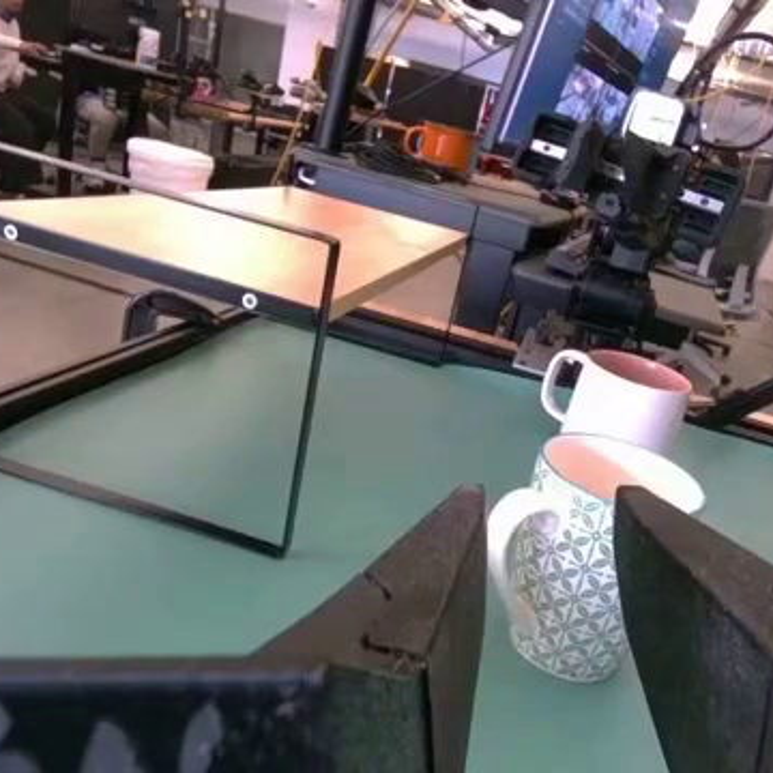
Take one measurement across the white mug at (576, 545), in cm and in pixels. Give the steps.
True size: about 12.4 cm
Edge pixels: (520, 653), (630, 444)
Size in the image = sqrt((630 - 520)^2 + (653 - 444)^2) = 236 px
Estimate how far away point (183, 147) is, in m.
3.662
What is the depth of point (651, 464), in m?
0.370
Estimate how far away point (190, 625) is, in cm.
32.2
